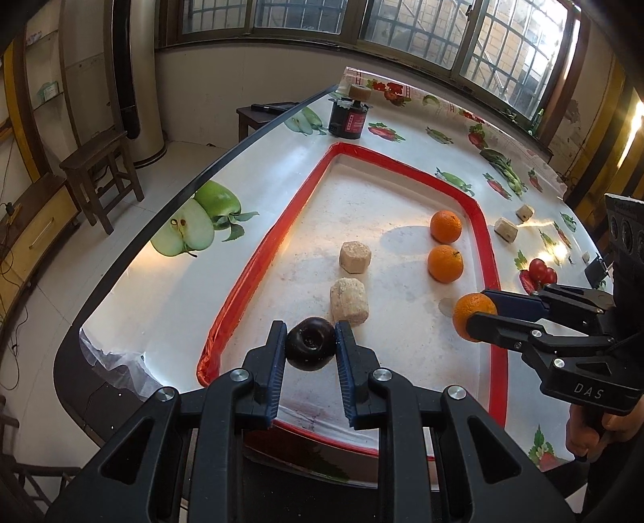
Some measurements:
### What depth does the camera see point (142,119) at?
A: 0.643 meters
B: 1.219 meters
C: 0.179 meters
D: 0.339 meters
B

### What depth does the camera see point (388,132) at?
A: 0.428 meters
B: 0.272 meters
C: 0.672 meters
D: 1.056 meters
A

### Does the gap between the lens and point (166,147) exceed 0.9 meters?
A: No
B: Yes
B

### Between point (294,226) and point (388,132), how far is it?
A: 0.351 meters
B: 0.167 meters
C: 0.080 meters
A

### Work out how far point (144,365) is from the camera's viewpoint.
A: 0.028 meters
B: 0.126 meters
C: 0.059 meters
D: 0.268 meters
B

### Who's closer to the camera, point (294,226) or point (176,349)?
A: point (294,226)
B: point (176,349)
B

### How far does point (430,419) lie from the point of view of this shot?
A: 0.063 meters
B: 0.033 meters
A

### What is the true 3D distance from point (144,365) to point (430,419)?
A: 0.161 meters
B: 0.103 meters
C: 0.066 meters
A

